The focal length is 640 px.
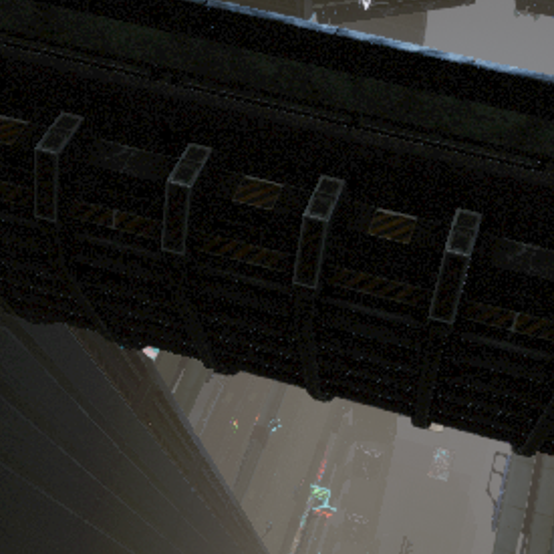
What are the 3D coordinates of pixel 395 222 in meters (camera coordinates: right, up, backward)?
(1.16, 0.48, -6.14)

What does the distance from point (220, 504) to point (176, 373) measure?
600 cm

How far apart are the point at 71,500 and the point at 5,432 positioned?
133 inches

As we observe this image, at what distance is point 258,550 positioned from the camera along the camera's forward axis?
35.8 meters

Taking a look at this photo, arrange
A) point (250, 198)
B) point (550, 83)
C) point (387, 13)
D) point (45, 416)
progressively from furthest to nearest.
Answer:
point (387, 13) → point (45, 416) → point (250, 198) → point (550, 83)

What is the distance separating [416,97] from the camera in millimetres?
6408

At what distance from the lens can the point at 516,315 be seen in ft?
18.6

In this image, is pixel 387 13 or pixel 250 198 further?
pixel 387 13

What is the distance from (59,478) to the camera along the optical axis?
14.5 m

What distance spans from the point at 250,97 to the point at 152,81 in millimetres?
965

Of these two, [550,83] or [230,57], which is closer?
[550,83]

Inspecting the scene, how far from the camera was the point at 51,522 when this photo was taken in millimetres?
14552

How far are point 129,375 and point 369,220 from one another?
1323cm

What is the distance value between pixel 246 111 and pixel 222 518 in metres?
24.0

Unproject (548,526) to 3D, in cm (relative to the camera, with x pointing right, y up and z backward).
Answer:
(1074, -988, -2288)

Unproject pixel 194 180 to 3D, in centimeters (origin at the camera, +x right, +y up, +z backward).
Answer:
(-69, 84, -652)

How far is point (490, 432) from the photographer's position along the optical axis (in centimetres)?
715

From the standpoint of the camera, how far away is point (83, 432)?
15.1m

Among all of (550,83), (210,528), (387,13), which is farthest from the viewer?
(210,528)

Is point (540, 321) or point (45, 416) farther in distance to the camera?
point (45, 416)

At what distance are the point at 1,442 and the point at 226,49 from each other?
8.92 m

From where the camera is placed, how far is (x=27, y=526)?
45.3 ft

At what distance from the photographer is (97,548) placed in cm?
1670
